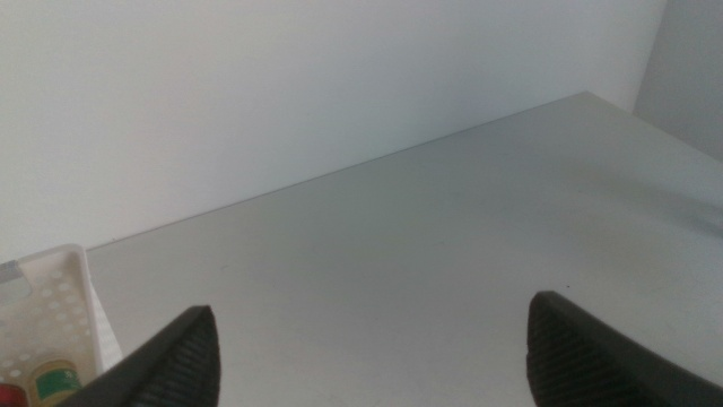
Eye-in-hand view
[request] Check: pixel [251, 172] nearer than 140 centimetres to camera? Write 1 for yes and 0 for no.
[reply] 1
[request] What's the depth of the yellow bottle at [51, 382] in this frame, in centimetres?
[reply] 48.2 centimetres
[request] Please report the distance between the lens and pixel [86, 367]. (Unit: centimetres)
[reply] 52.8 centimetres
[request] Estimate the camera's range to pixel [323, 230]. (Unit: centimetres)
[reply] 69.6 centimetres
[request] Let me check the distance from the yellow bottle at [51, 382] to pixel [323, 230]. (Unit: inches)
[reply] 13.7 inches
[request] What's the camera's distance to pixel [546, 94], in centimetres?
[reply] 90.1 centimetres
